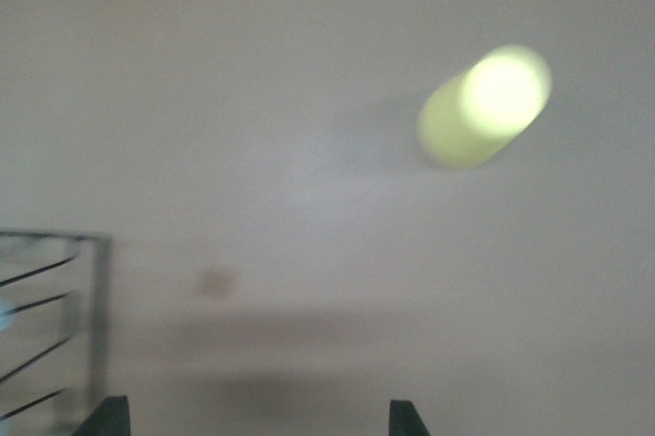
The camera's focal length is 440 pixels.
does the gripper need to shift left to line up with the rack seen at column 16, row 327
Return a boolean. True
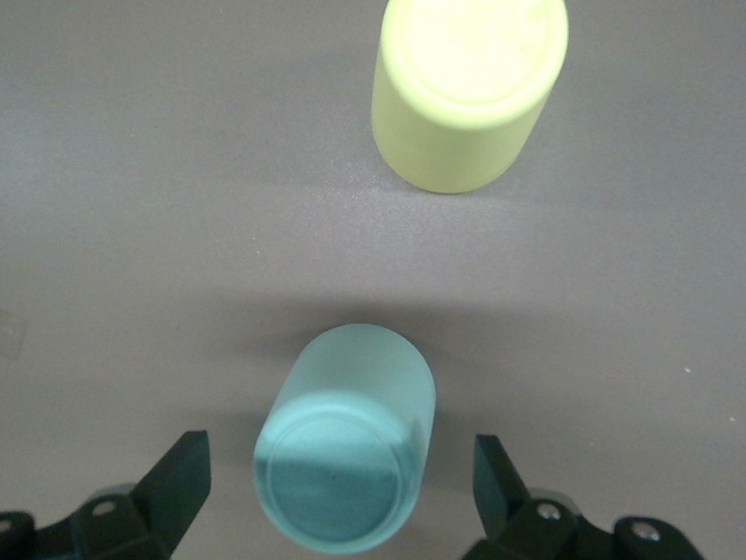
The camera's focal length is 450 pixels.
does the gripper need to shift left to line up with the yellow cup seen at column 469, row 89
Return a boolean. False
